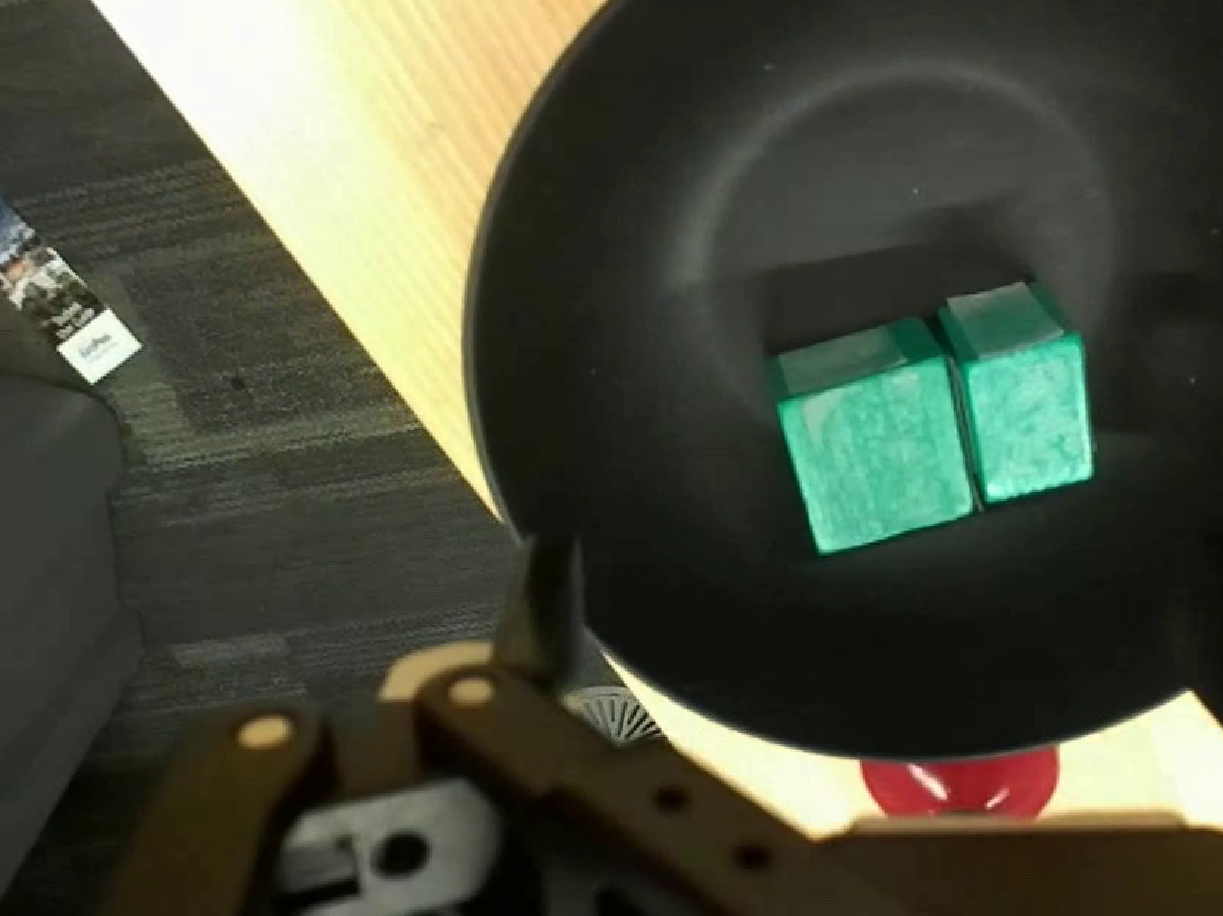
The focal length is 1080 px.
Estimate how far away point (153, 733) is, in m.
1.46
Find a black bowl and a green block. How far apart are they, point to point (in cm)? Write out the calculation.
Black bowl: pixel (799, 166), depth ~ 24.0 cm
Green block: pixel (864, 386), depth ~ 23.3 cm
Offset across the image ~ 5.2 cm
Depth offset = 24.0 - 23.3 = 0.7 cm
Distance = sqrt(offset across the image**2 + depth offset**2) = sqrt(5.2**2 + 0.7**2) = 5.2 cm
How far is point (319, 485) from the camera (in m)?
1.27
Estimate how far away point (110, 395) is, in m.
1.23
